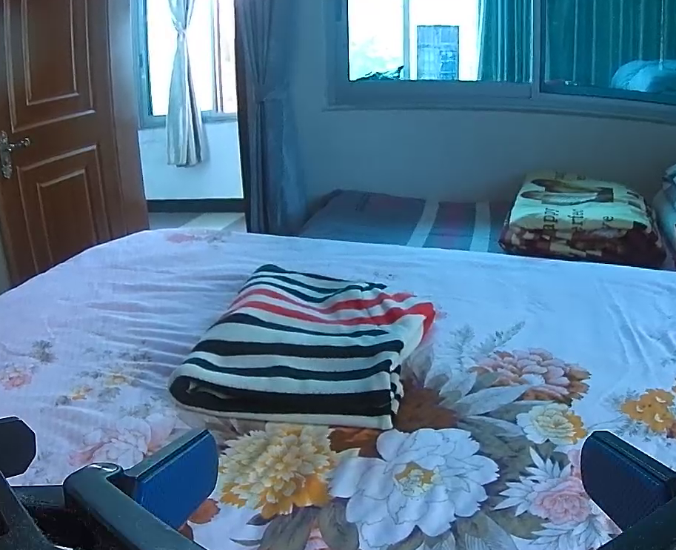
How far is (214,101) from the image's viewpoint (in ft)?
12.968

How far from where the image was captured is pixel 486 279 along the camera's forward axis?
0.747 metres

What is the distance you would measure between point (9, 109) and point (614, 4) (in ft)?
8.494

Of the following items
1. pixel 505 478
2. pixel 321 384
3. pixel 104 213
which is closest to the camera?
pixel 505 478

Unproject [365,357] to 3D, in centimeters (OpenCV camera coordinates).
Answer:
(2.4, 7.5, 49.7)

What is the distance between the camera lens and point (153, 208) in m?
4.070

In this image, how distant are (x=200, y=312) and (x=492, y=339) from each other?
1.182 feet

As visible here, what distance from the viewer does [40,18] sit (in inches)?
77.95

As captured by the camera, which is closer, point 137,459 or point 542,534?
point 542,534

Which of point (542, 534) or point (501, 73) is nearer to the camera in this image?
point (542, 534)

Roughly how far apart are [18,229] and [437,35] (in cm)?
198.9

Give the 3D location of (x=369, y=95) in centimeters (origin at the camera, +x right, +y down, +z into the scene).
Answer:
(11.9, -75.7, 223.7)

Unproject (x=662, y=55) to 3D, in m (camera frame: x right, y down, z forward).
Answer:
(1.405, -1.002, 2.000)

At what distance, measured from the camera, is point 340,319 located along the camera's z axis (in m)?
0.569

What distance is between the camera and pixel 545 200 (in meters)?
1.701

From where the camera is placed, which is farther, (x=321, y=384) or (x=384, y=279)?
(x=384, y=279)

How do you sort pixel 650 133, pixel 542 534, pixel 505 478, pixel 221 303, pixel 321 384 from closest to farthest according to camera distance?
1. pixel 542 534
2. pixel 505 478
3. pixel 321 384
4. pixel 221 303
5. pixel 650 133

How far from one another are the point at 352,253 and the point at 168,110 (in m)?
3.555

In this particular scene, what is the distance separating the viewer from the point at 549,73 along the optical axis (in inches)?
82.59

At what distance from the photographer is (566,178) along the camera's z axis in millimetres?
1938

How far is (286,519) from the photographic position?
0.359 metres

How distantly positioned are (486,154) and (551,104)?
0.340 m

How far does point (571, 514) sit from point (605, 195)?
5.230 ft
